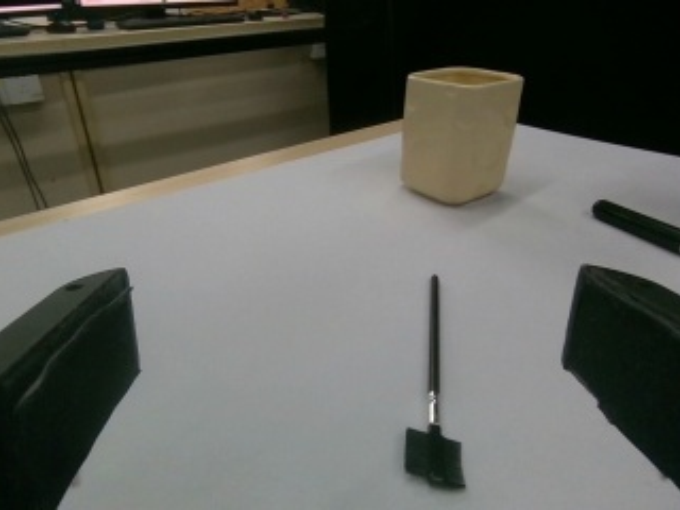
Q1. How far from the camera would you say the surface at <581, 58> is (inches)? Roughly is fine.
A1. 40

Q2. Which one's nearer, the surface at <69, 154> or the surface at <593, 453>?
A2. surface at <593, 453>

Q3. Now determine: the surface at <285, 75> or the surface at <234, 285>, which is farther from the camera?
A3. surface at <285, 75>

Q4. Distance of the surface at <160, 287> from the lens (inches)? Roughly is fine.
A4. 12

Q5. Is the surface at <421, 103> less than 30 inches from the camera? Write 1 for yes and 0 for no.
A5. 1

